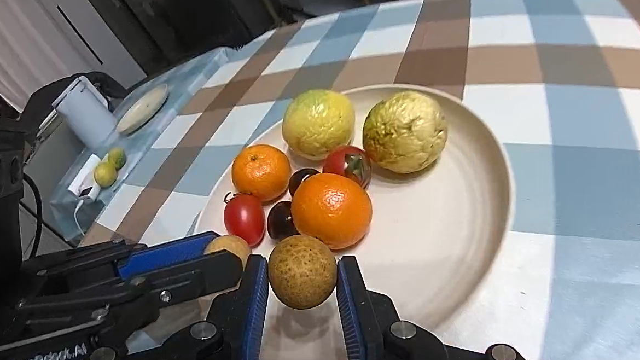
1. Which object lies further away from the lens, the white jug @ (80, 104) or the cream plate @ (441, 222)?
The white jug.
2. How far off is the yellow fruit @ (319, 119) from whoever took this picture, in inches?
~8.5 inches.
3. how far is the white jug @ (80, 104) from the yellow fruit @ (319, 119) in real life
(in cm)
~103.9 centimeters.
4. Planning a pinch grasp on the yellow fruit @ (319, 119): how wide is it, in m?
~0.049 meters.
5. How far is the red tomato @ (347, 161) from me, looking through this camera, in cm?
~19.2 centimeters.
